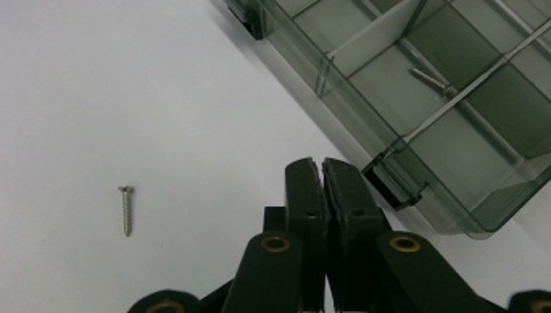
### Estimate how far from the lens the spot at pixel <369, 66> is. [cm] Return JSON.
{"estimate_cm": 19.4}

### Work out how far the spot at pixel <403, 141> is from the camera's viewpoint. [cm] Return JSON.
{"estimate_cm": 14.0}

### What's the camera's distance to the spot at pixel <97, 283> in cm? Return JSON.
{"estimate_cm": 16.6}

